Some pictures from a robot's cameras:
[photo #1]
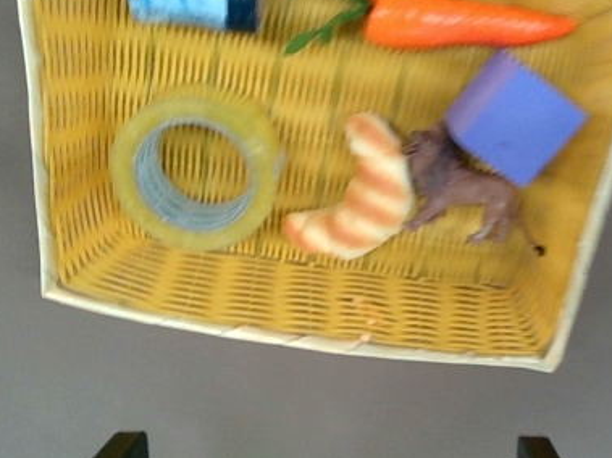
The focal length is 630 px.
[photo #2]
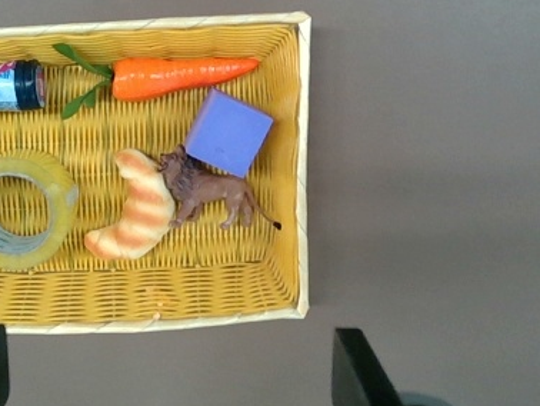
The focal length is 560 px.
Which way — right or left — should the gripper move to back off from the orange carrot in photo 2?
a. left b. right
b.
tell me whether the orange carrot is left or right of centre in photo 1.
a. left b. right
b.
